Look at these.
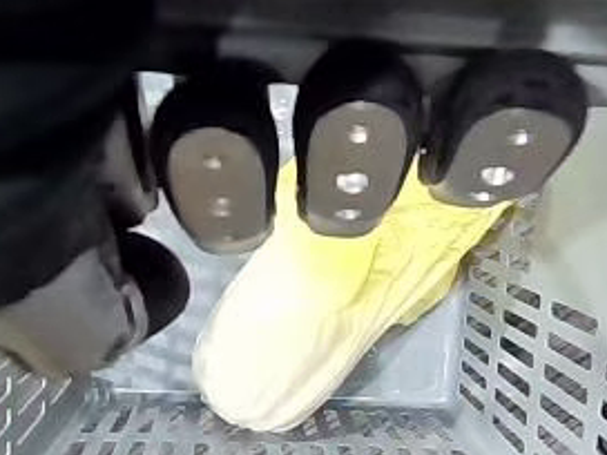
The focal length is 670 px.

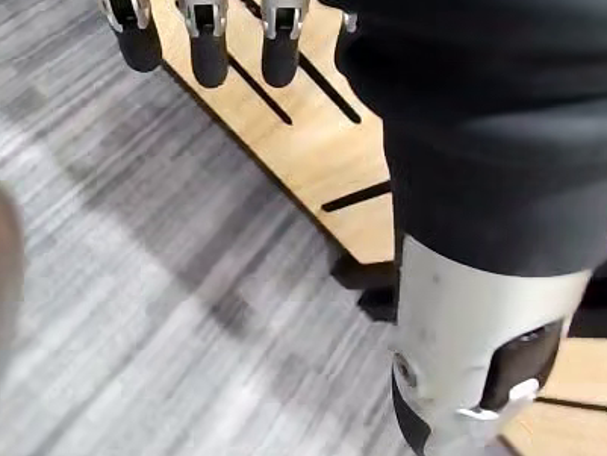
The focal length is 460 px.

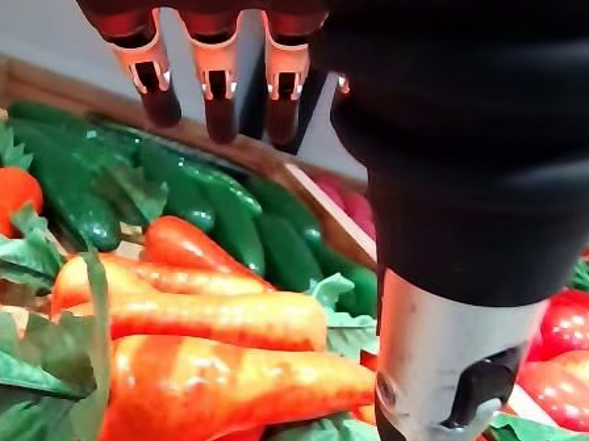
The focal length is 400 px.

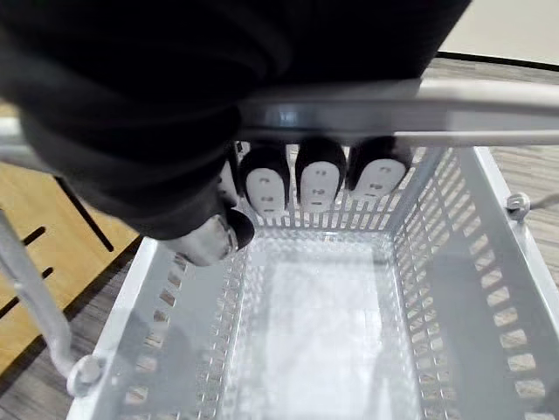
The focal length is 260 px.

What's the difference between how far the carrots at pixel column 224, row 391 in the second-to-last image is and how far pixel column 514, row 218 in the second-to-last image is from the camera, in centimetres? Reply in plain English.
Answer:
Compared with pixel column 514, row 218 in the second-to-last image, the carrots at pixel column 224, row 391 in the second-to-last image is farther from the lens by 8.3 centimetres.
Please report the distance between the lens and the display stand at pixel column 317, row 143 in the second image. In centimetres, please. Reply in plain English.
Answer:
The z-distance from the camera to the display stand at pixel column 317, row 143 in the second image is 55.2 centimetres.
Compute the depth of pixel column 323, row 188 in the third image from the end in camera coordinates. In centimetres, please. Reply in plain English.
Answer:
The range from the camera to pixel column 323, row 188 in the third image from the end is 60.9 centimetres.
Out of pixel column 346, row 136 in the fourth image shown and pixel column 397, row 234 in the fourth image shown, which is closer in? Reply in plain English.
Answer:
Of pixel column 346, row 136 in the fourth image shown and pixel column 397, row 234 in the fourth image shown, the camera is closer to pixel column 346, row 136 in the fourth image shown.
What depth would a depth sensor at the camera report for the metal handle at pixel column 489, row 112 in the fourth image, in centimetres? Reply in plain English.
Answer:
The picture puts the metal handle at pixel column 489, row 112 in the fourth image at a depth of 6.9 centimetres.
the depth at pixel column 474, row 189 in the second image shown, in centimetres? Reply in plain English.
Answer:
In camera coordinates, pixel column 474, row 189 in the second image shown has a depth of 7.4 centimetres.
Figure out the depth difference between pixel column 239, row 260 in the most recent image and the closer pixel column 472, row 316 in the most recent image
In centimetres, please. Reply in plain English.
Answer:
From the viewpoint, pixel column 239, row 260 in the most recent image is farther than pixel column 472, row 316 in the most recent image by approximately 15.0 centimetres.
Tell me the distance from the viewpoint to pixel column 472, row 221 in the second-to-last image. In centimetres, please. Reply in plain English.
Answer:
Pixel column 472, row 221 in the second-to-last image has a depth from the camera of 6.8 centimetres.
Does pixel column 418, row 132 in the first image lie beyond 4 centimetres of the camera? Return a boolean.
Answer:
True
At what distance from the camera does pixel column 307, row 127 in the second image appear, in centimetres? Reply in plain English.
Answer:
The depth of pixel column 307, row 127 in the second image is 54.2 centimetres.
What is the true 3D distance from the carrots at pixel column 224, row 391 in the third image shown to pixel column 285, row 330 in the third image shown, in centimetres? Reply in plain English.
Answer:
A string stretched from the carrots at pixel column 224, row 391 in the third image shown to pixel column 285, row 330 in the third image shown would measure 6.5 centimetres.
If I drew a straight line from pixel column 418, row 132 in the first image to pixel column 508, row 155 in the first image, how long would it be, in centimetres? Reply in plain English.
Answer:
The real-world distance between pixel column 418, row 132 in the first image and pixel column 508, row 155 in the first image is approximately 1.1 centimetres.
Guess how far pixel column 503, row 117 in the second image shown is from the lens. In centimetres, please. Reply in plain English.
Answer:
Pixel column 503, row 117 in the second image shown is at a depth of 6.3 centimetres.
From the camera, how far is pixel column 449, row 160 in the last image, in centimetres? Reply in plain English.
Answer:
Judging by eye, pixel column 449, row 160 in the last image is 24.5 centimetres from the camera.
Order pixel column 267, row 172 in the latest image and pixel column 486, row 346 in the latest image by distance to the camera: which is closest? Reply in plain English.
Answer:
Of pixel column 486, row 346 in the latest image and pixel column 267, row 172 in the latest image, the one nearer the lens is pixel column 267, row 172 in the latest image.
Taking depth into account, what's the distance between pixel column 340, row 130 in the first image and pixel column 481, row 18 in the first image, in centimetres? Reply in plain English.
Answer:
The distance from pixel column 340, row 130 in the first image to pixel column 481, row 18 in the first image is 1.9 centimetres.
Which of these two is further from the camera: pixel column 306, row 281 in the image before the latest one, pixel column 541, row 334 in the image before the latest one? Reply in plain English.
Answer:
Checking pixel column 306, row 281 in the image before the latest one against pixel column 541, row 334 in the image before the latest one, the farther from the camera turns out to be pixel column 541, row 334 in the image before the latest one.
